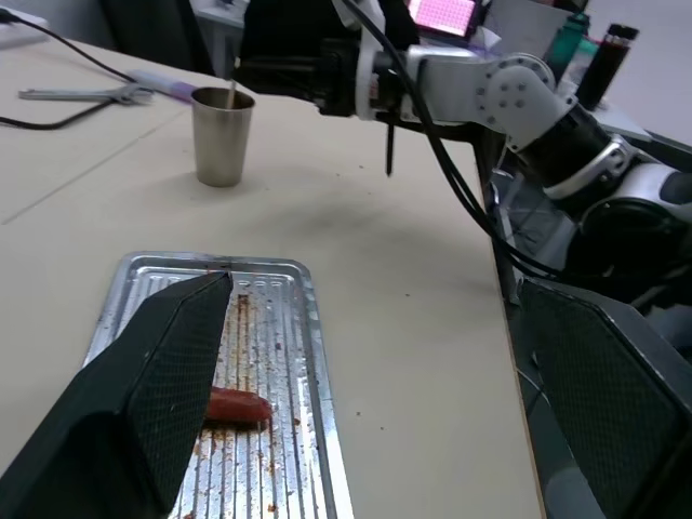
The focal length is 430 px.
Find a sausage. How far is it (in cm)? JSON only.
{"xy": [231, 406], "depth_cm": 22.6}
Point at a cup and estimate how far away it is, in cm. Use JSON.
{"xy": [220, 129], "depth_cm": 38.9}
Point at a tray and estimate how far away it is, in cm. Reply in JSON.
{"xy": [279, 470], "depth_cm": 21.5}
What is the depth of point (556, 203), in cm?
35.3
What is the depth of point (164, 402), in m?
0.066
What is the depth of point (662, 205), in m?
0.302
